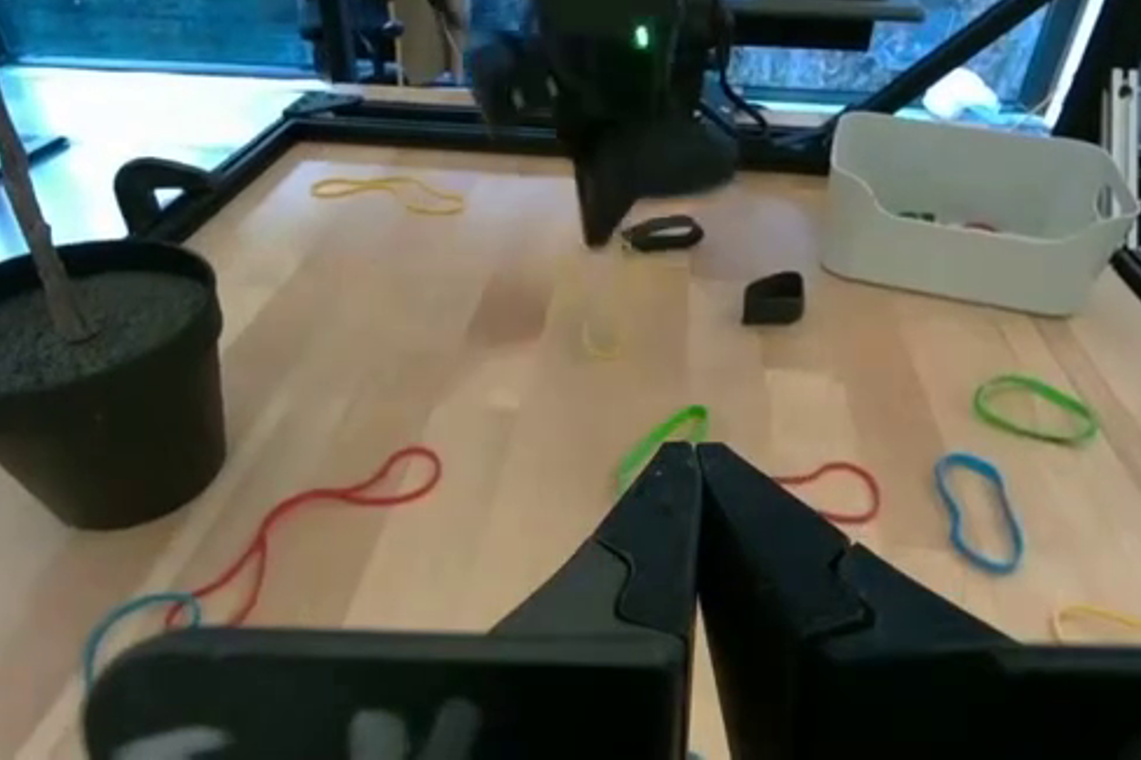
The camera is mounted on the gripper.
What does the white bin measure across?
Around 18.3 centimeters across.
